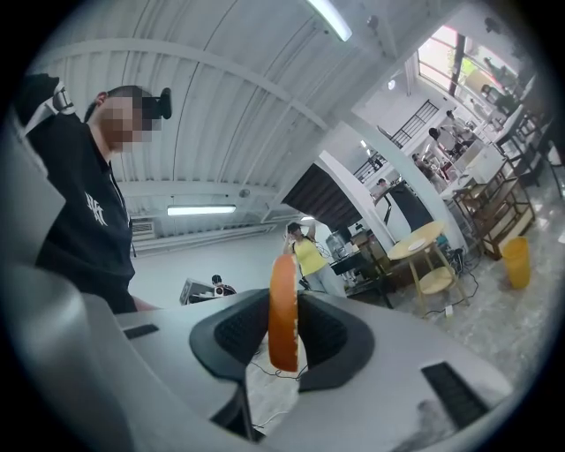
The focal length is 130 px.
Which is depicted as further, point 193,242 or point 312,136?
point 193,242

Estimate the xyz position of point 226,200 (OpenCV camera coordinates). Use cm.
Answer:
(-102.2, -44.6, 226.8)

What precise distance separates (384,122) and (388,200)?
18.918 feet

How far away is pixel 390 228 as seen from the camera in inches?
62.57

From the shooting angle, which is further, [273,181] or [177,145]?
[273,181]

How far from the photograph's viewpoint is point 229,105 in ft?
3.38

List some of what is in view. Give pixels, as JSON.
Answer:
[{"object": "slice", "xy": [283, 304]}]

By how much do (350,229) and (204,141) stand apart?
8.707 feet

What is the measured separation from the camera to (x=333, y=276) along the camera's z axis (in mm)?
1329

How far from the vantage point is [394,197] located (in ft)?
4.88

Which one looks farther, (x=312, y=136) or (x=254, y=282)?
(x=254, y=282)

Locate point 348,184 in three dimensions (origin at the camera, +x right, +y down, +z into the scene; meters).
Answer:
(1.034, -0.673, 1.992)

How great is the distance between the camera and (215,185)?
180.6 centimetres

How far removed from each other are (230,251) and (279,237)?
1.54 metres

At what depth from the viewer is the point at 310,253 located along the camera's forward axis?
1.42m

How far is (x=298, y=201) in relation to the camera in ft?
9.90

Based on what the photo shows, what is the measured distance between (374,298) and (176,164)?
2964 mm

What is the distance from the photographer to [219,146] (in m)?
1.38
